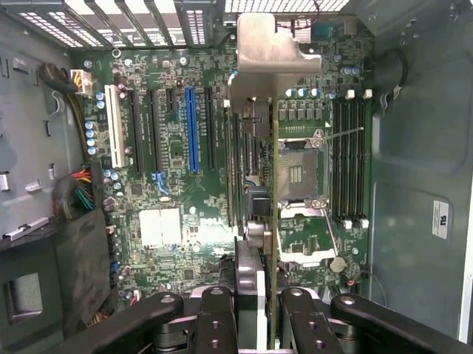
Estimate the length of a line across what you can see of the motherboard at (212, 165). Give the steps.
Physical span ≈ 30.3 cm
Opposite edges: (104, 177), (370, 148)
Span in pixels = √((370 - 104)² + (177 - 148)²) = 268 px
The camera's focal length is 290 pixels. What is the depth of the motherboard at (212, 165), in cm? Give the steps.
Distance from the camera = focal length · physical span / span in pixels = 290 · 30.3 / 268 = 32.8 cm
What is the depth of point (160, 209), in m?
0.330
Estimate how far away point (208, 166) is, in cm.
32.1
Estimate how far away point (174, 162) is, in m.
0.325
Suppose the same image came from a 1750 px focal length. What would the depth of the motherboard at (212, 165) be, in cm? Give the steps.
Distance from the camera = focal length · physical span / span in pixels = 1750 · 30.3 / 268 = 197.9 cm
